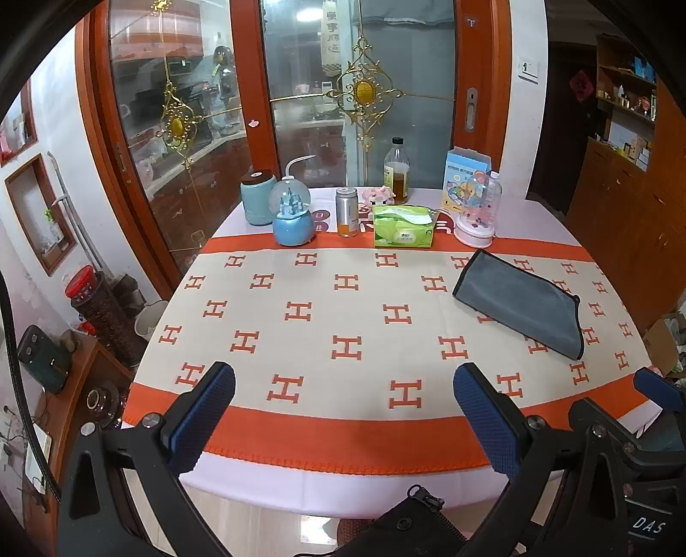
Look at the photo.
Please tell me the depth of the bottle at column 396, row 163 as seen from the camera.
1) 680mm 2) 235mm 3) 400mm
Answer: 1)
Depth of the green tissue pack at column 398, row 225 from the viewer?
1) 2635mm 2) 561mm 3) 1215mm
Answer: 2)
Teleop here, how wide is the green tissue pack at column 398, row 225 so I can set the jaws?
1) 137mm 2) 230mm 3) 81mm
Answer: 1)
